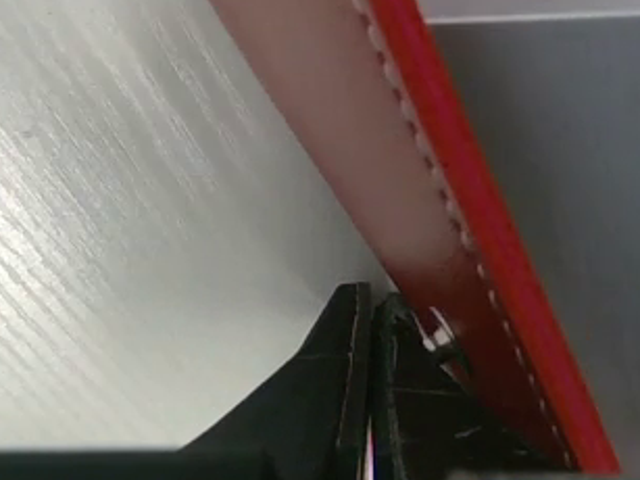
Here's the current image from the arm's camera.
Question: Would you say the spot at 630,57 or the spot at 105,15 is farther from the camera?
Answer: the spot at 105,15

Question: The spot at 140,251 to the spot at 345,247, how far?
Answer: 0.036 m

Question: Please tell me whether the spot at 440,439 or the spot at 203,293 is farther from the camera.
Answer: the spot at 203,293

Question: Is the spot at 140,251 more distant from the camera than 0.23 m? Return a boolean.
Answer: false

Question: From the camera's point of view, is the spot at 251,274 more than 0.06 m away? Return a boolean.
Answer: true

